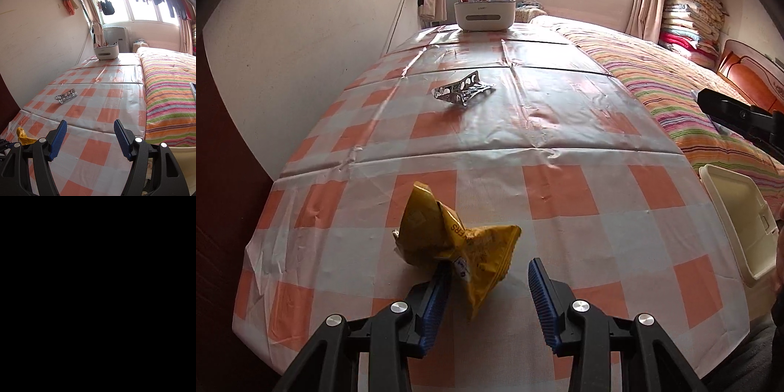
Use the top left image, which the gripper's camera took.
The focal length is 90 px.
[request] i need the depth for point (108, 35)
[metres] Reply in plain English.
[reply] From the lens, point (108, 35) is about 1.755 meters away.
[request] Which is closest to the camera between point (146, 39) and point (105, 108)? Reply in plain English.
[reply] Between point (146, 39) and point (105, 108), the one that comes first in depth is point (105, 108).
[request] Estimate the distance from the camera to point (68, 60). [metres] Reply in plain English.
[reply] The range from the camera to point (68, 60) is 0.980 meters.
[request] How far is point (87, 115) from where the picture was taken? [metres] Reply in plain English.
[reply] As far as I can tell, point (87, 115) is 0.275 meters from the camera.
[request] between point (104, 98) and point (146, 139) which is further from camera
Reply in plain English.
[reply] Measured from the camera, the farther of point (104, 98) and point (146, 139) is point (104, 98).
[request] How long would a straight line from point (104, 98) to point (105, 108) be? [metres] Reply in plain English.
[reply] Straight-line distance, point (104, 98) to point (105, 108): 0.051 meters.
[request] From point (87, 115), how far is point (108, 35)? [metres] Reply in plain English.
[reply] Taking depth into account, point (87, 115) and point (108, 35) are 2.100 meters apart.
